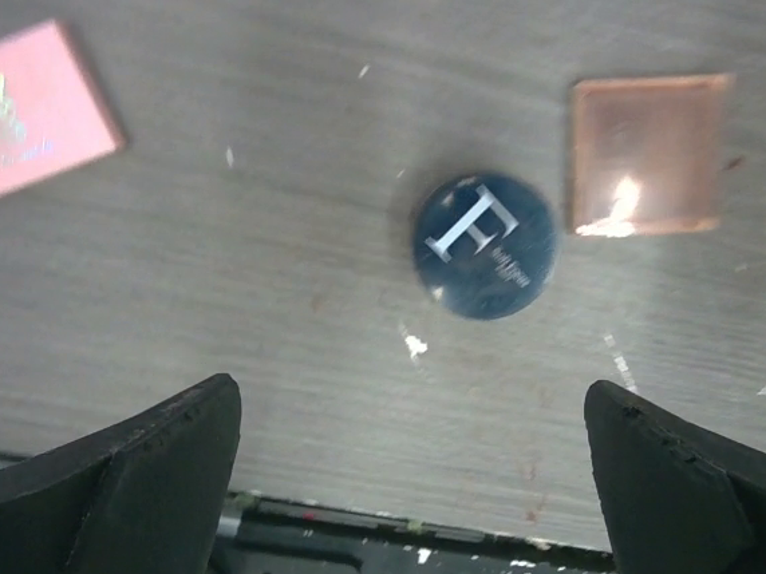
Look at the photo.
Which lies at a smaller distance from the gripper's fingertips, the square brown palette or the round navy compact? The round navy compact.
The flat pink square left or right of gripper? Left.
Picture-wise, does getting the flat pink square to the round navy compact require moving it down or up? Down.
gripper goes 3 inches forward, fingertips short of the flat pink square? Yes.
